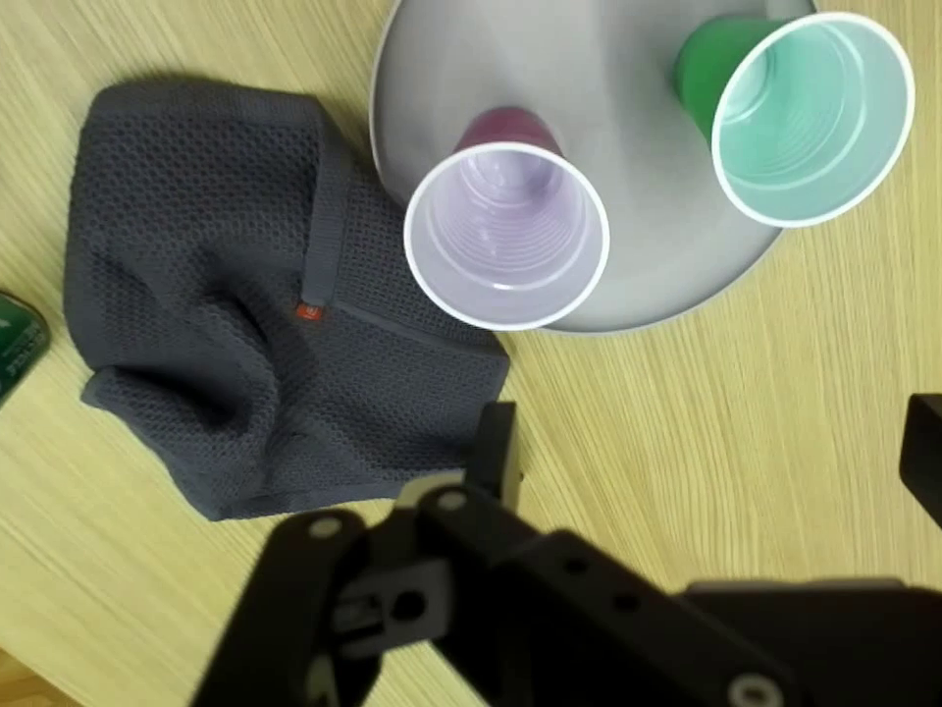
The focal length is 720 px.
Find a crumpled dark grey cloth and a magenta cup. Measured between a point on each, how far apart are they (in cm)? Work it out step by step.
Crumpled dark grey cloth: at (208, 226), depth ≈ 38.3 cm
Magenta cup: at (506, 236), depth ≈ 42.5 cm
Offset in the image plane ≈ 15.4 cm
Depth offset = 42.5 - 38.3 = 4.2 cm
Straight-line distance = √(offset in the image plane² + depth offset²) = √(15.4² + 4.2²) = 16.0 cm
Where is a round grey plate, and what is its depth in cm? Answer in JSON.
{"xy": [629, 236], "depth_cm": 45.7}
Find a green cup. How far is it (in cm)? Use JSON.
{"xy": [811, 122], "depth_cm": 37.1}
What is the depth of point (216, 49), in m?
0.38
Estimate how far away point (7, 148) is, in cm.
39.8
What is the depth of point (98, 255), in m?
0.39
